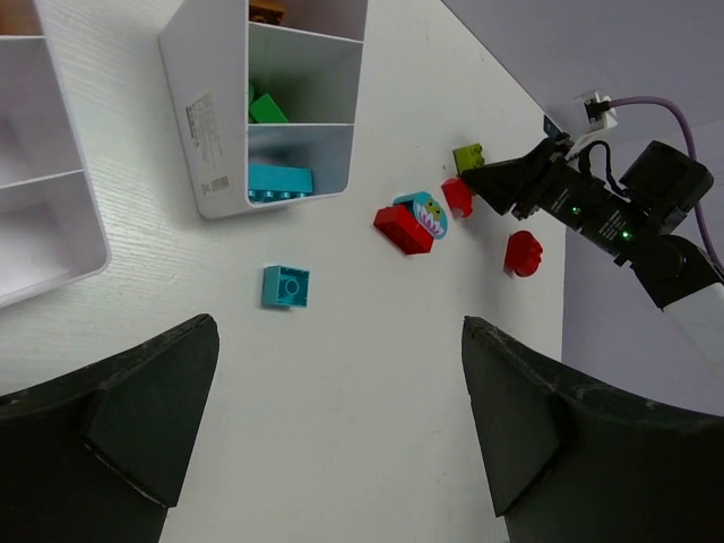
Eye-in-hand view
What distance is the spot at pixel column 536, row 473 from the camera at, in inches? 3.4 in
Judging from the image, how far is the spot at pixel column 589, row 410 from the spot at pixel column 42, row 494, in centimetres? 8.7 cm
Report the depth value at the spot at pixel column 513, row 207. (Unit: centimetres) 54.2 cm
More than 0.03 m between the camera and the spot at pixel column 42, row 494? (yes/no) yes
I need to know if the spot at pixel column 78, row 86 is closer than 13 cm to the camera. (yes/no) no
